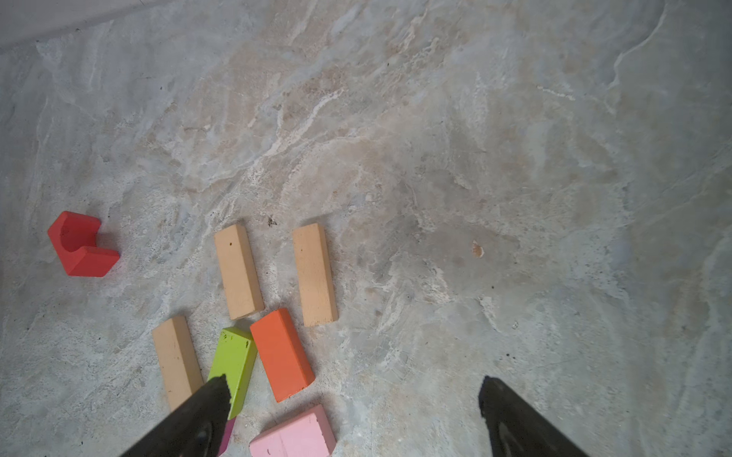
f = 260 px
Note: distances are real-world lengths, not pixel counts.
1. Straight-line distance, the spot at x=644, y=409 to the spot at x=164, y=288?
383 millimetres
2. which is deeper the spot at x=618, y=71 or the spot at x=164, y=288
the spot at x=164, y=288
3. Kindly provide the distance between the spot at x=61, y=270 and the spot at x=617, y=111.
547 millimetres
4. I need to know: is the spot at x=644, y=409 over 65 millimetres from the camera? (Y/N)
Y
